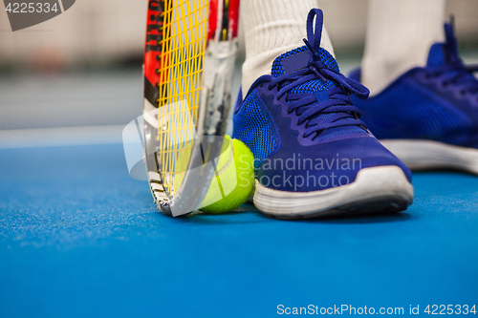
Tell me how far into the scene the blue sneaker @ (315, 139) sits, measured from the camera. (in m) Approximately 0.548 meters.
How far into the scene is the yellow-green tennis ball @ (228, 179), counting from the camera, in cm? 57.2 centimeters, roughly.
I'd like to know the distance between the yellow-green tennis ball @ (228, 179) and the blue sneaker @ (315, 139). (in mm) About 83 millimeters apart.
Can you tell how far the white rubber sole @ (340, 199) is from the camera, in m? 0.512 meters from the camera.
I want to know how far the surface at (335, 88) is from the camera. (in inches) Close to 22.7 inches.
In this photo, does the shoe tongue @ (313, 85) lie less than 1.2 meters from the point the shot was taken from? Yes.
